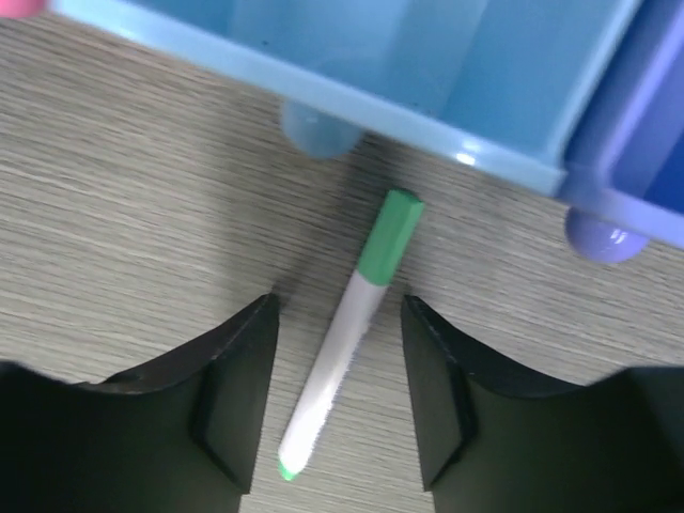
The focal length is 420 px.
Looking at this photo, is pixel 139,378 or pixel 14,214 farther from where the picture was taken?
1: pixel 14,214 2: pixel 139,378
1
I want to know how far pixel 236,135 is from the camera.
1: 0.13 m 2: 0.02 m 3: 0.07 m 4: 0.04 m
1
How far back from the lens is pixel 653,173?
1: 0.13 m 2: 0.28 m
1
